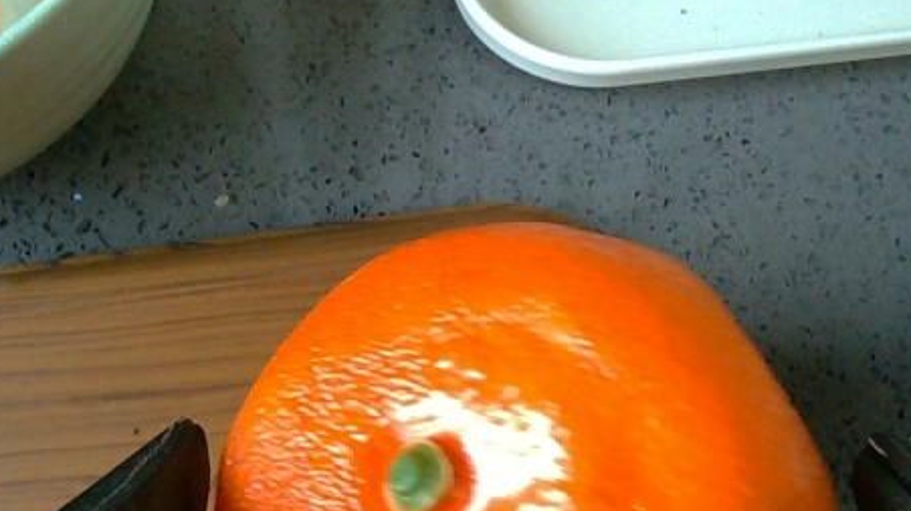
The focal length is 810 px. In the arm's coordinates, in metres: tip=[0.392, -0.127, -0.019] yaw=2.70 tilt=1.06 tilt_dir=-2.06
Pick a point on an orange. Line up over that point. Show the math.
Orange: pixel (528, 501)
Where the gripper would land: (522, 451)
Gap right in the image ≈ -0.004 m
Gap up in the image ≈ -0.013 m
Image right, in the arm's axes = (cos(yaw), sin(yaw)) = (cos(2.70), sin(2.70)) = (-0.904, 0.427)
Image up, in the arm's axes = (-sin(yaw), cos(yaw)) = (-0.427, -0.904)
Move = gap right × image right + gap up × image up = -0.004 × (-0.904, 0.427) + (-0.013) × (-0.427, -0.904) = (0.009, 0.010) m
Goal = tip + move = (0.392, -0.127) + (0.009, 0.010) = (0.401, -0.117) m
Distance to move = √(0.009² + 0.010²) = 0.013 m
Lined up already (within 0.02 m)? 0.013 < 0.02, so yes
